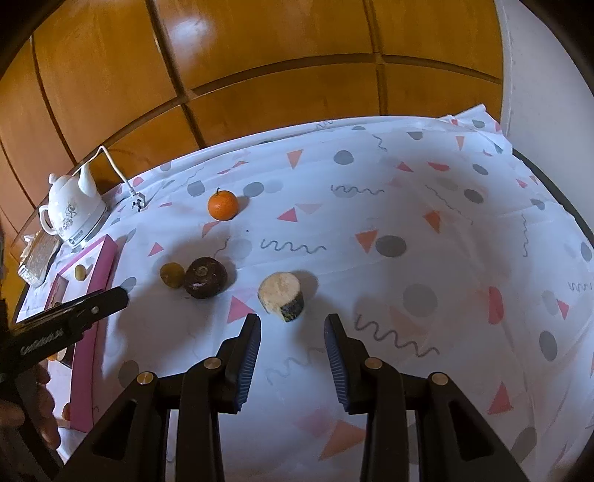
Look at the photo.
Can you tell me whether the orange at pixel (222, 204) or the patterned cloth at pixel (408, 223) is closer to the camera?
the patterned cloth

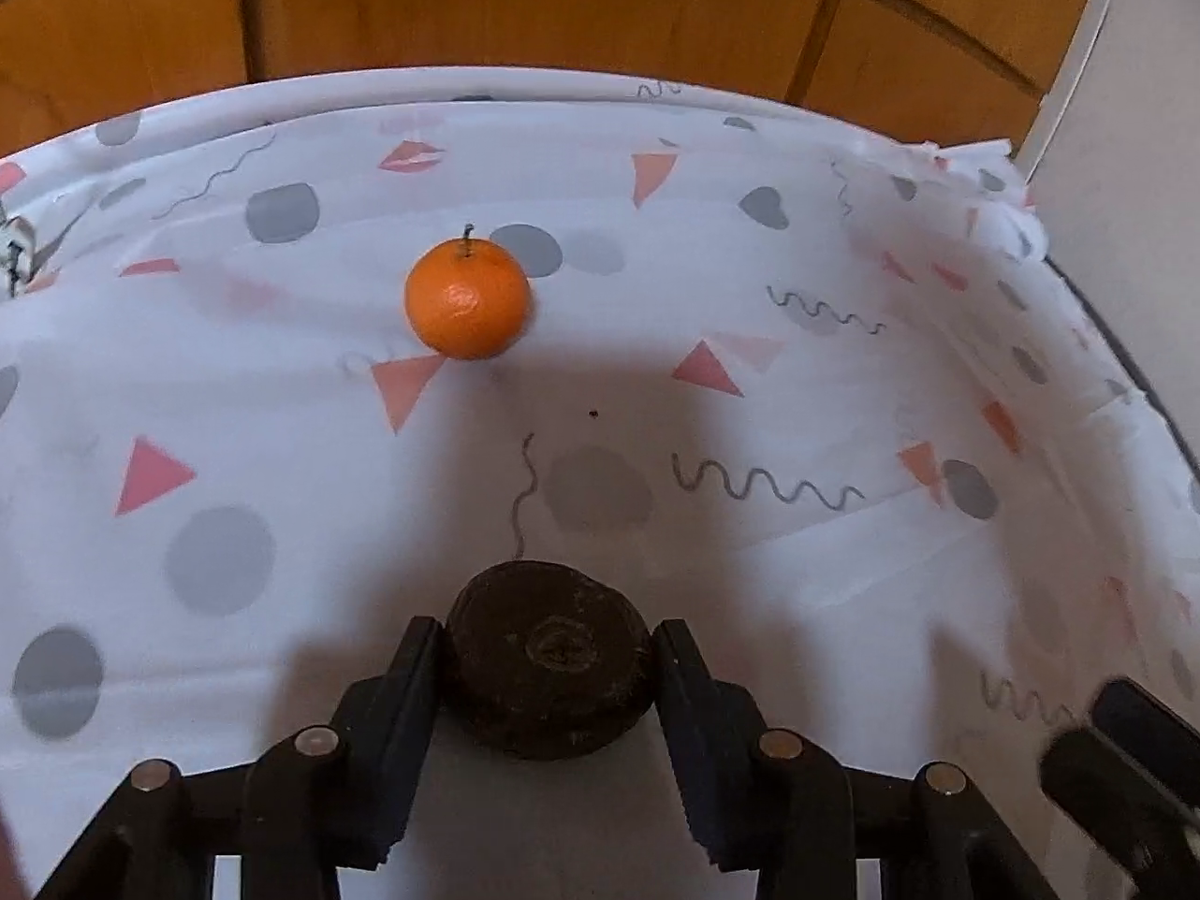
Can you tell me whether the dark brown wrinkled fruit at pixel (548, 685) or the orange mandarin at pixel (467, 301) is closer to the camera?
the dark brown wrinkled fruit

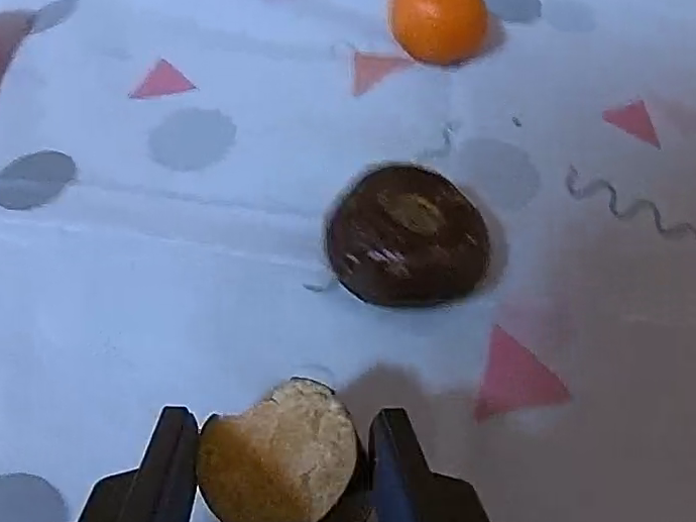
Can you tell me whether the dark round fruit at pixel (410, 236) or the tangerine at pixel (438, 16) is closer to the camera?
the dark round fruit

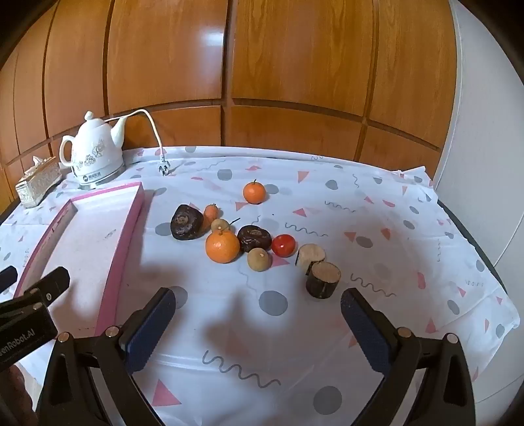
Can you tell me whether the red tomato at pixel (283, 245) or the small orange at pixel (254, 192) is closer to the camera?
the red tomato

